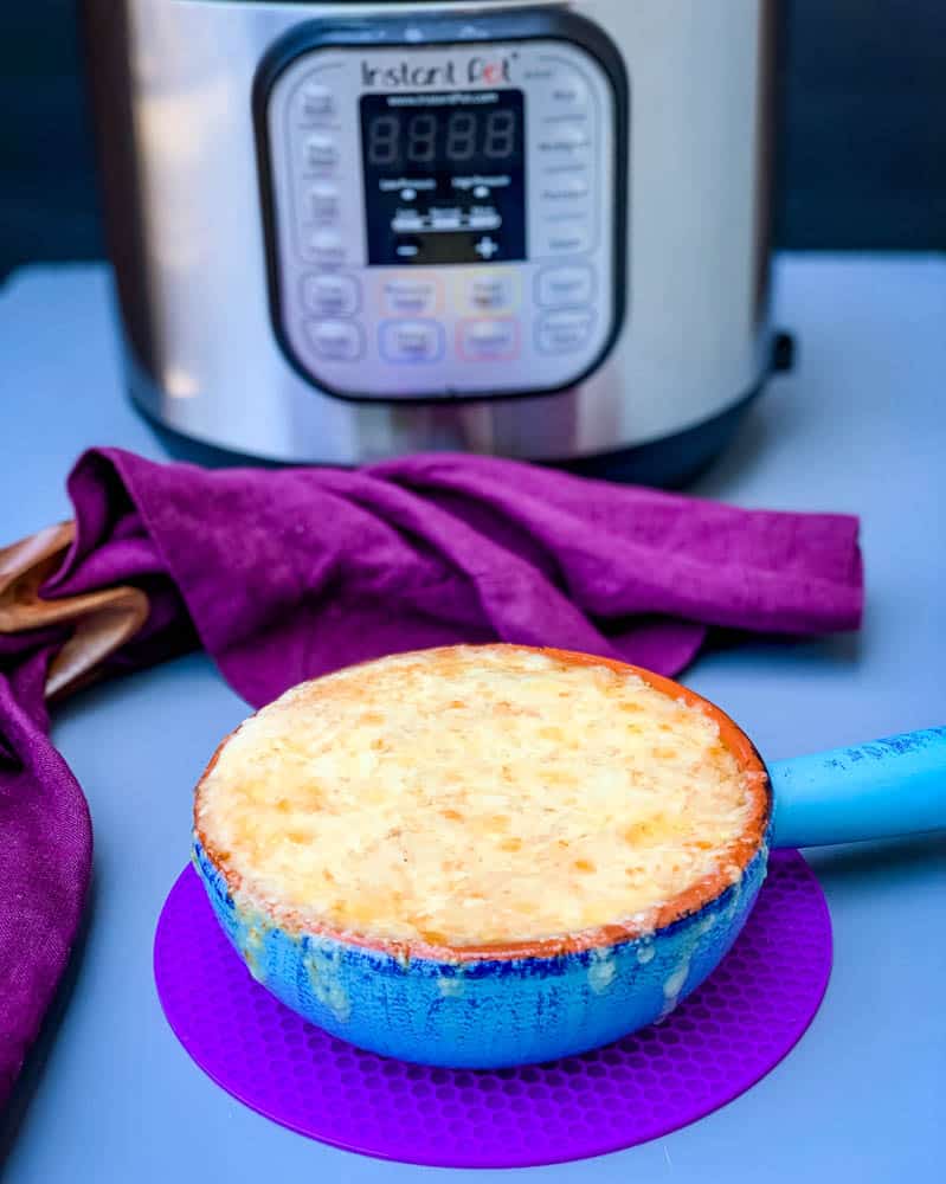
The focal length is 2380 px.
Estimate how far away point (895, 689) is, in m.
0.827
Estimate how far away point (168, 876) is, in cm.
73.9
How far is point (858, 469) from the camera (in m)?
0.997
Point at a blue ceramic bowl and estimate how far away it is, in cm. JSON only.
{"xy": [502, 980], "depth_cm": 61.8}
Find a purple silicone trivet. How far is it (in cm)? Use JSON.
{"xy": [500, 1098], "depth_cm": 64.8}
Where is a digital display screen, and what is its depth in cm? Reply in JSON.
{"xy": [444, 177], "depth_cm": 86.3}
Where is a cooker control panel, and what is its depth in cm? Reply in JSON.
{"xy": [446, 204], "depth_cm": 86.7}
